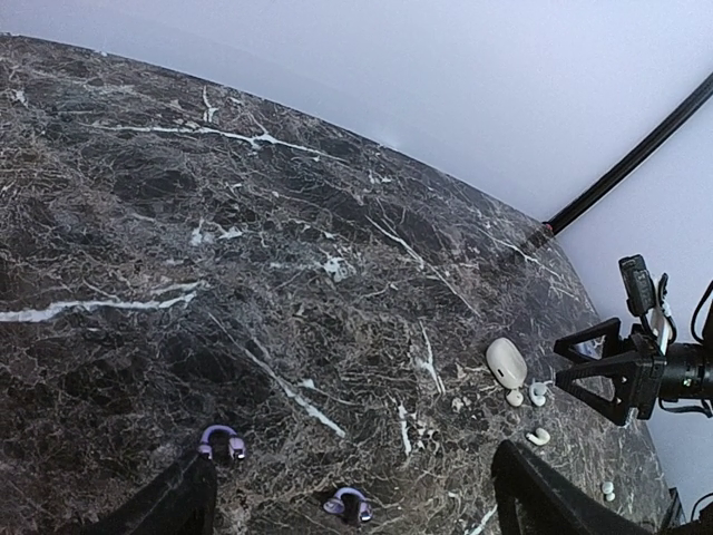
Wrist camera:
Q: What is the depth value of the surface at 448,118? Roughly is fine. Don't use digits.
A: five hundred sixty-one millimetres
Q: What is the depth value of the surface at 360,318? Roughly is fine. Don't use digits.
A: three hundred four millimetres
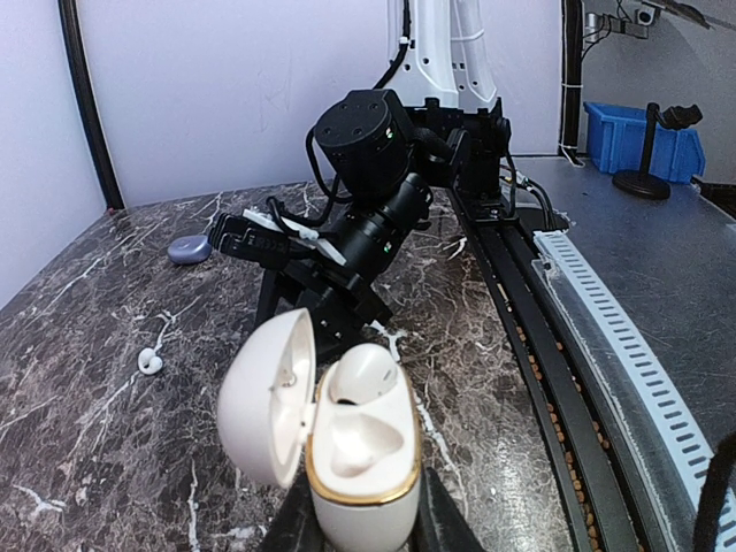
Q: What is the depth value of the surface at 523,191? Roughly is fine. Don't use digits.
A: five hundred sixty-five millimetres
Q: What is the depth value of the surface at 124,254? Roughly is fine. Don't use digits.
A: five hundred forty-three millimetres
